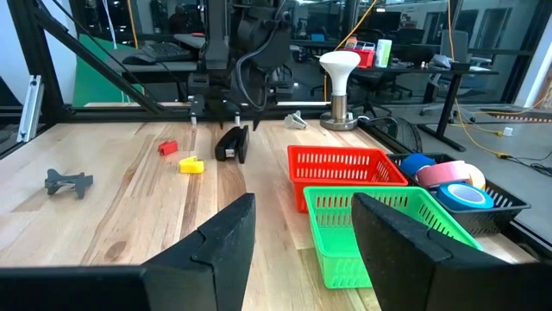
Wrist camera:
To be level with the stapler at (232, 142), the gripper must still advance 41.7 cm.
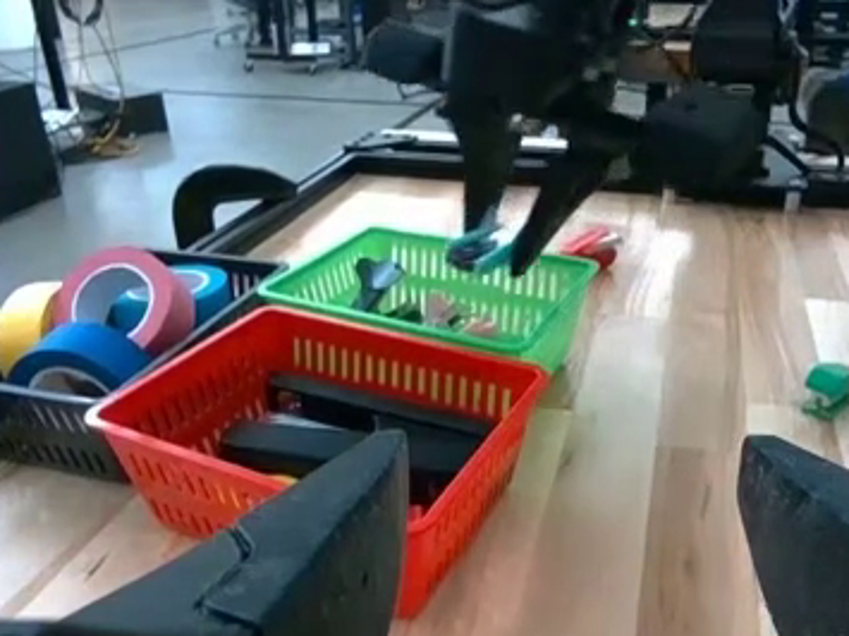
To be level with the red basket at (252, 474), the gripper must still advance 13.9 cm.
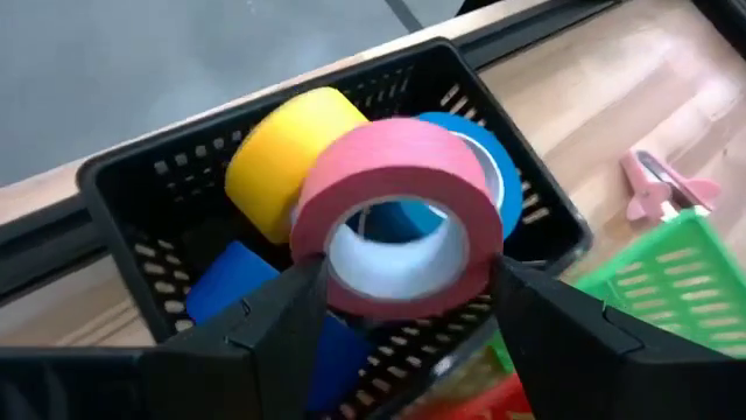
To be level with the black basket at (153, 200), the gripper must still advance 3.2 cm.
